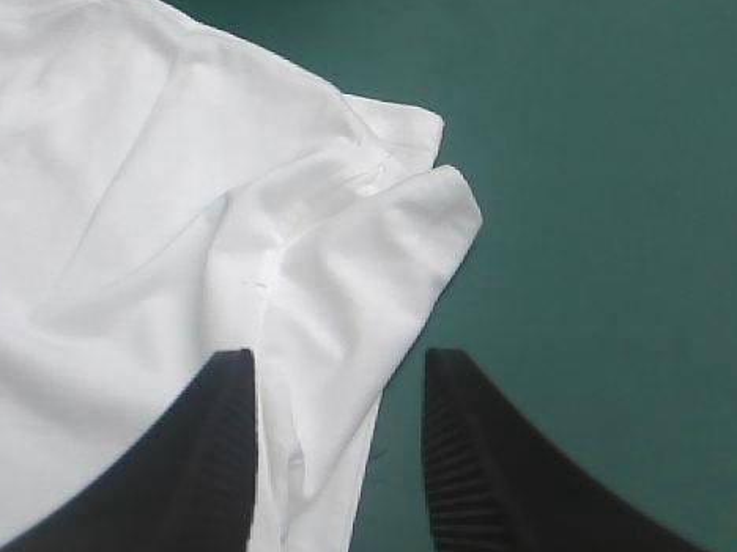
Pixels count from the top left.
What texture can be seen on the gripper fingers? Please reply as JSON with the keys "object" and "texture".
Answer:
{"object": "gripper fingers", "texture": "ridged"}
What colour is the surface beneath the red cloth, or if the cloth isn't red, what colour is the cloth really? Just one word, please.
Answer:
White
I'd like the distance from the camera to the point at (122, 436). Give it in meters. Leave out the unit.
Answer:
0.334
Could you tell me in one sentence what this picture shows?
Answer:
A piece of white fabric, possibly a garment, lies folded and creased on a dark green surface, with two black ridged gripper fingers reaching in from the bottom.
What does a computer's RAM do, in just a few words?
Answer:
Temporarily holds data in use
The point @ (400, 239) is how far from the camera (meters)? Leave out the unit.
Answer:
0.379
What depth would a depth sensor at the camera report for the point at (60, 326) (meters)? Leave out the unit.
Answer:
0.350
